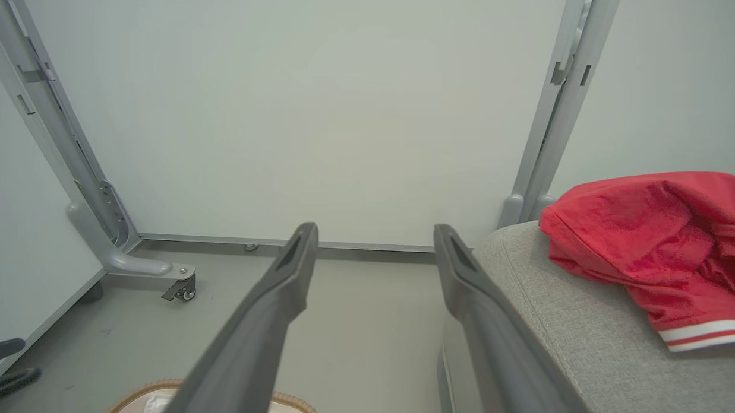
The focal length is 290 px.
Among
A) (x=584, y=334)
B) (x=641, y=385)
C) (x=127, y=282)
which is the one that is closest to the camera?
(x=641, y=385)

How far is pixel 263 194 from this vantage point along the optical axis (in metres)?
0.683

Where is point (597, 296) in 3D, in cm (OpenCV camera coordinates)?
(21.0, 8.3, 26.0)

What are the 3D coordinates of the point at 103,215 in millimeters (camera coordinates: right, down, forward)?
(-653, 21, 694)

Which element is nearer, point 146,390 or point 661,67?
point 146,390

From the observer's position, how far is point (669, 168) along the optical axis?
0.583 m

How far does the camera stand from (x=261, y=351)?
66 mm

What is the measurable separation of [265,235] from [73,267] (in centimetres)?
39.6

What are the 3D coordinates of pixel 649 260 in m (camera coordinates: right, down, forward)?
(0.226, 0.043, 0.224)

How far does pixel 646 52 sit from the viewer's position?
1.580ft

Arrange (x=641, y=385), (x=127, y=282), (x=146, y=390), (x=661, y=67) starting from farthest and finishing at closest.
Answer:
(x=127, y=282) → (x=661, y=67) → (x=146, y=390) → (x=641, y=385)

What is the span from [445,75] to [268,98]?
0.339 meters

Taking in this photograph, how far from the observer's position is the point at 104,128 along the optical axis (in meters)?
0.614

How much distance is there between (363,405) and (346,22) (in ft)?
2.163

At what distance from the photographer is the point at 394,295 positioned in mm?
697

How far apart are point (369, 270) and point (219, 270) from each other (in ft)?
1.318

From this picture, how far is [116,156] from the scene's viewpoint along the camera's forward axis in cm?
65.0

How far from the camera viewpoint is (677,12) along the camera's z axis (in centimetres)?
44.6

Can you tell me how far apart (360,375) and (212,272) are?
1.577 ft

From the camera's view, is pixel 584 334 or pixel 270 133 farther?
pixel 270 133

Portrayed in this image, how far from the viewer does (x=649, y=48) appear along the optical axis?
1.570ft

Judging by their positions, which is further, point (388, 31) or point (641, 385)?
point (388, 31)

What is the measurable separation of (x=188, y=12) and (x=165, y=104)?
0.616ft
